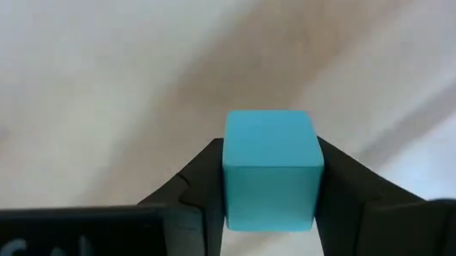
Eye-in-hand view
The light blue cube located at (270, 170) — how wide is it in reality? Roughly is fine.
Just about 3 cm.
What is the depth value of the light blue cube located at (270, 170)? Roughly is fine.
Roughly 8 cm from the viewpoint.
